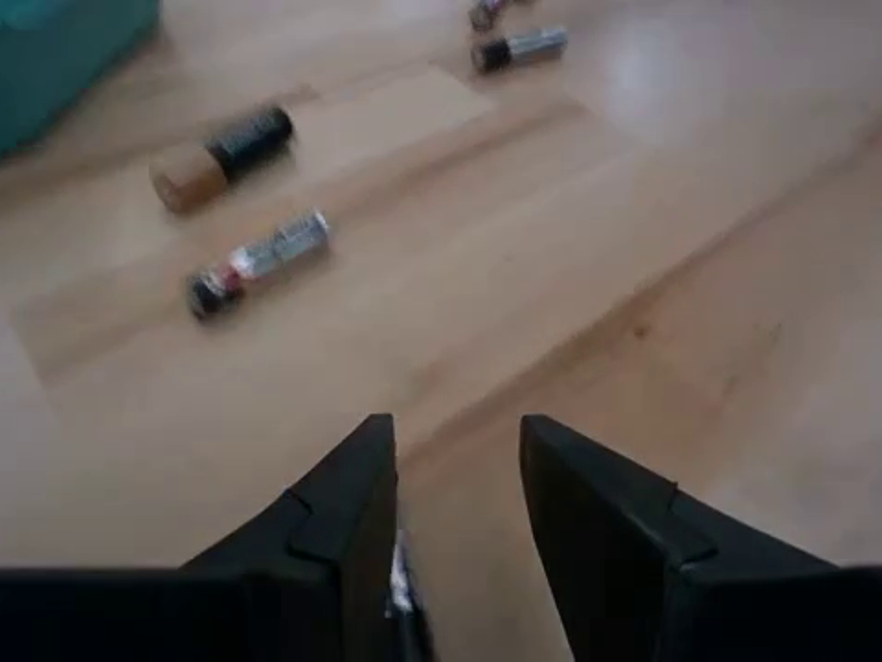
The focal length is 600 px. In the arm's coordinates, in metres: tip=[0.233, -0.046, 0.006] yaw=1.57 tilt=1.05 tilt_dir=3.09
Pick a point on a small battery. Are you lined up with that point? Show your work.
Small battery: pixel (217, 285)
Spot straight below the gripper: (441, 492)
Offset right in the picture ≈ -0.057 m
Offset up in the picture ≈ 0.052 m
Picture right, in the arm's axes = (cos(yaw), sin(yaw)) = (cos(1.57), sin(1.57)) = (0.001, 1.000)
Picture up, in the arm's axes = (-sin(yaw), cos(yaw)) = (-1.000, 0.001)
Move = offset right * picture right + offset up * picture up = -0.057 * (0.001, 1.000) + 0.052 * (-1.000, 0.001) = (-0.052, -0.057) m
New position = tip + move = (0.233, -0.046) + (-0.052, -0.057) = (0.181, -0.103) m
Length of the move = sqrt((-0.052)^2 + (-0.057)^2) = 0.077 m
Lined up (within 0.02 m)? 0.077 >= 0.02, so no
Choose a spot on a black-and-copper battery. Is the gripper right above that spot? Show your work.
Black-and-copper battery: pixel (539, 45)
Spot straight below the gripper: (441, 492)
Offset right in the picture ≈ 0.047 m
Offset up in the picture ≈ 0.195 m
Picture right, in the arm's axes = (cos(yaw), sin(yaw)) = (cos(1.57), sin(1.57)) = (0.001, 1.000)
Picture up, in the arm's axes = (-sin(yaw), cos(yaw)) = (-1.000, 0.001)
Move = offset right * picture right + offset up * picture up = 0.047 * (0.001, 1.000) + 0.195 * (-1.000, 0.001) = (-0.195, 0.047) m
New position = tip + move = (0.233, -0.046) + (-0.195, 0.047) = (0.038, 0.001) m
Length of the move = sqrt((-0.195)^2 + 0.047^2) = 0.201 m
Lined up (within 0.02 m)? 0.201 >= 0.02, so no
